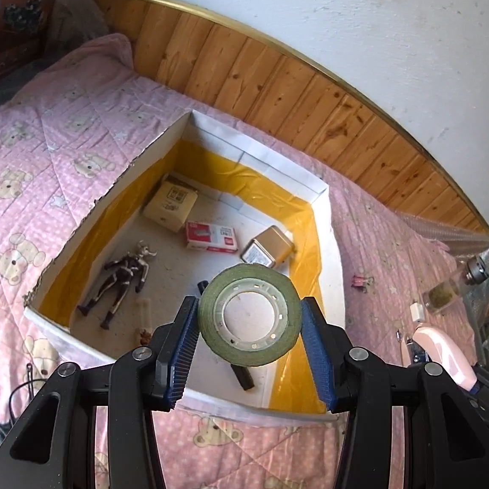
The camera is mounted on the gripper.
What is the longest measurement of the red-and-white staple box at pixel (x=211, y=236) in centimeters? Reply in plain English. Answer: In the real world, the longest dimension of the red-and-white staple box at pixel (x=211, y=236) is about 7.1 cm.
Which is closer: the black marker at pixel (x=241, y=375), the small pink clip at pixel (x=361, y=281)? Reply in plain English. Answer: Of the black marker at pixel (x=241, y=375) and the small pink clip at pixel (x=361, y=281), the one in front from the camera's view is the black marker.
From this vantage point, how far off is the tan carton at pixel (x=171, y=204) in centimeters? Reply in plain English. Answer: The camera sees the tan carton at pixel (x=171, y=204) at a depth of 32.8 cm.
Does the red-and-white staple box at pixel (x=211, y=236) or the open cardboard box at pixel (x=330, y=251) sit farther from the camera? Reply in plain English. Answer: Out of the red-and-white staple box at pixel (x=211, y=236) and the open cardboard box at pixel (x=330, y=251), the one further from the camera is the red-and-white staple box.
